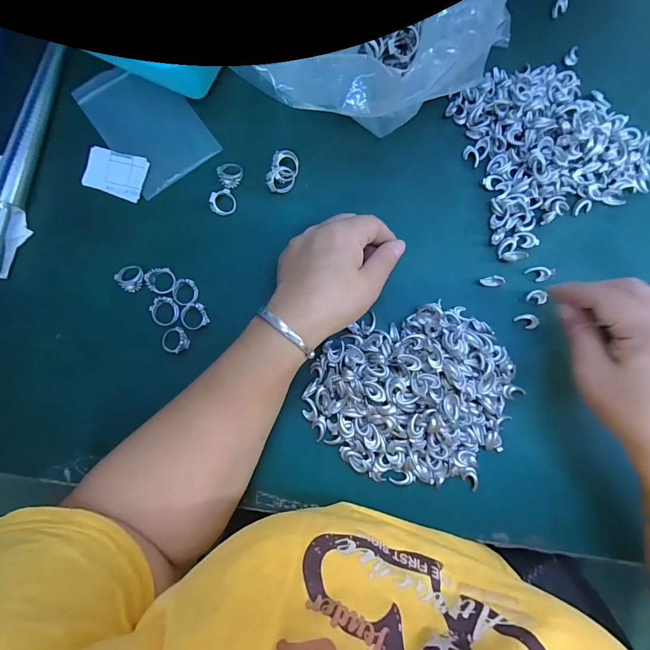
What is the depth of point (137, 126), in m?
0.311
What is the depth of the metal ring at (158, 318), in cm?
29.8
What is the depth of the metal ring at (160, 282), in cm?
30.0
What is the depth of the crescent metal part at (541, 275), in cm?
30.4
